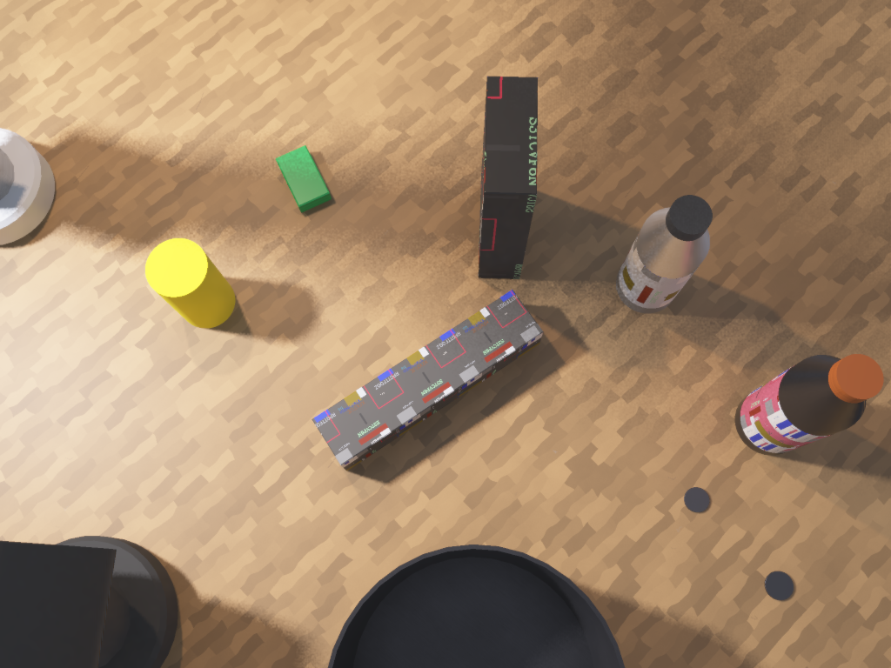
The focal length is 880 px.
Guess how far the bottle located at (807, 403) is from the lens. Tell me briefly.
The bottle located at (807, 403) sits 0.598 m from the camera.

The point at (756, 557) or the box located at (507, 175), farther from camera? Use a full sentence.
Comparing how far the point at (756, 557) and the box located at (507, 175) are from the camera, the farther is the point at (756, 557).

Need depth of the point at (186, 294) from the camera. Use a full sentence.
Relative to the camera, the point at (186, 294) sits at a depth of 0.674 m.

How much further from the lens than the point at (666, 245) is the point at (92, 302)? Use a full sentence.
The extra depth of the point at (92, 302) over the point at (666, 245) is 0.129 m.

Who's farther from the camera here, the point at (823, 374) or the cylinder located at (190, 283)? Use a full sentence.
Of the point at (823, 374) and the cylinder located at (190, 283), the one sitting further away is the cylinder located at (190, 283).

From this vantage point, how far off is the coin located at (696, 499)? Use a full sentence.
From the lens, the coin located at (696, 499) is about 0.712 m away.

